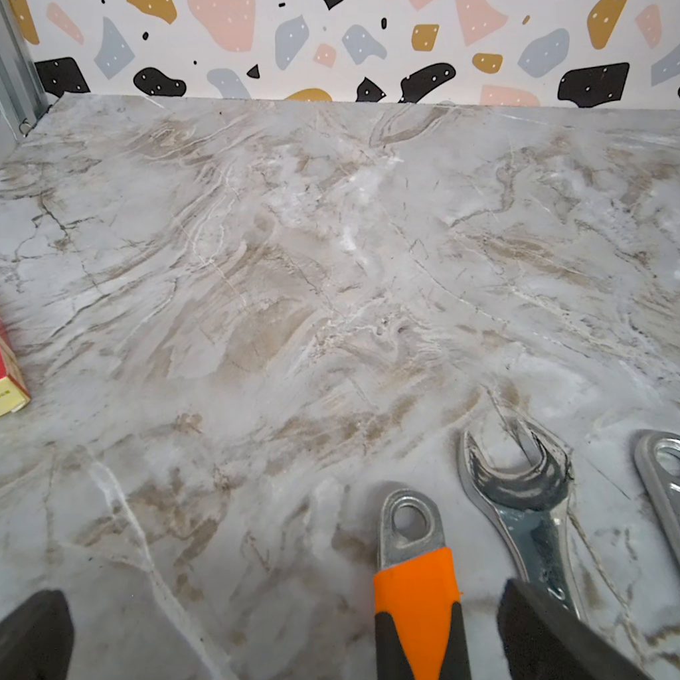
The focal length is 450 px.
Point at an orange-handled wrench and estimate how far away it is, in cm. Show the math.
Pixel: (420, 631)
Opposite edges: (375, 618), (461, 612)
Size in pixels = sqrt((461 - 375)**2 + (618 - 612)**2) = 86 px
Physical size ~ 2.7 cm
Depth = focal length * physical size / size in pixels = 450 * 2.7 / 86 = 14.1 cm
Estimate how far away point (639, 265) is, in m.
0.258
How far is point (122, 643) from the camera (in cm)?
14.7
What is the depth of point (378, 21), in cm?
37.6
